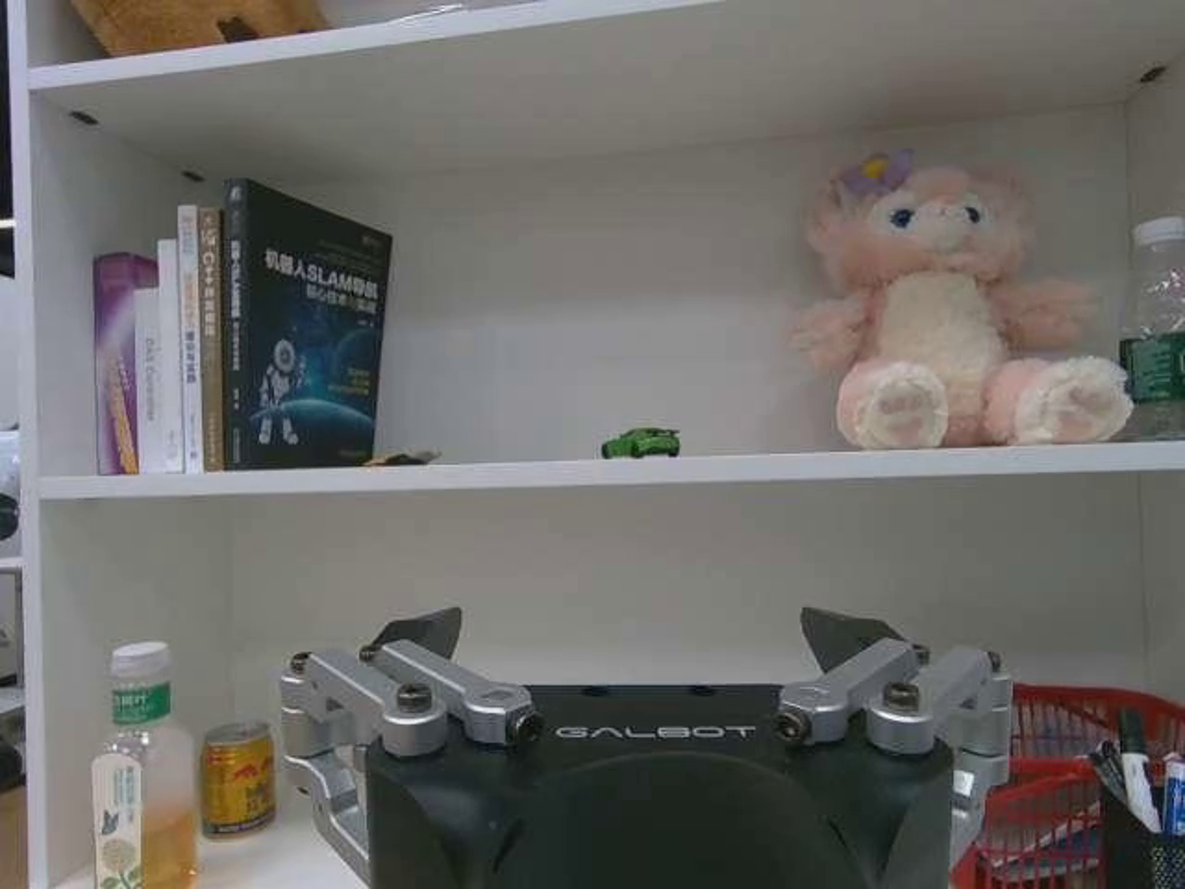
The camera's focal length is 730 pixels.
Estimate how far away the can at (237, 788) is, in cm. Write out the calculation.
True size ~ 9.5 cm
Edges: (237, 725), (237, 832)
Size in the image = 832 - 725 = 107 px
Distance from the camera = focal length * true size / size in the image = 730 * 9.5 / 107 = 64.8 cm
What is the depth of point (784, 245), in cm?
73.4
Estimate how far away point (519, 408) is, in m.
0.783
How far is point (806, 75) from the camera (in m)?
0.614
